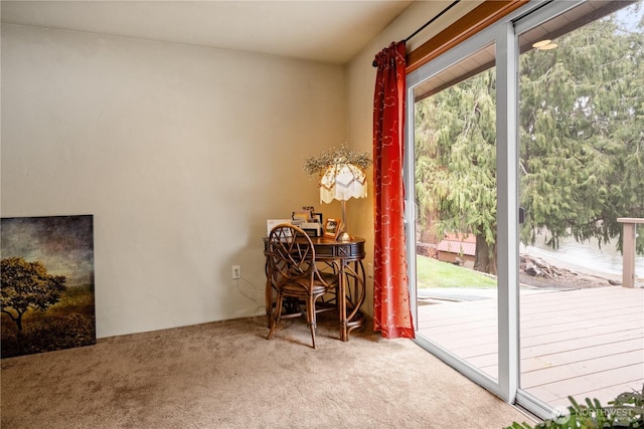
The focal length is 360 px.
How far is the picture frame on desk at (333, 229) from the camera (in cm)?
309.6
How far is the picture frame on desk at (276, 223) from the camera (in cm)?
316.9
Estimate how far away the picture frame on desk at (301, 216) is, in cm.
326.0
